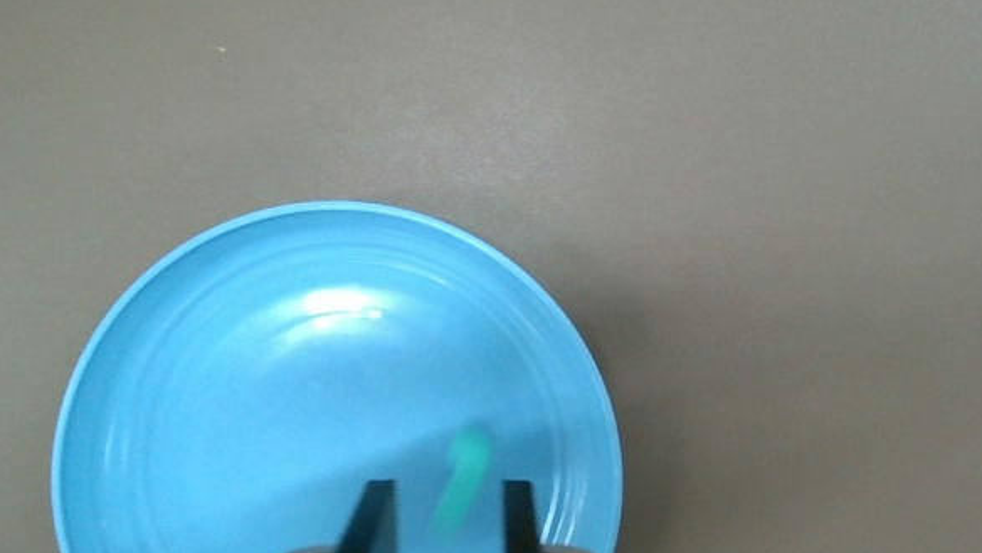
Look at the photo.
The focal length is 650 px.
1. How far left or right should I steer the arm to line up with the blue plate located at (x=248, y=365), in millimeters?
left: 79
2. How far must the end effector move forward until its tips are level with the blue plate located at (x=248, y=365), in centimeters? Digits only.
8
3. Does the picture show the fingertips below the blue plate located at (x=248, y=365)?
yes
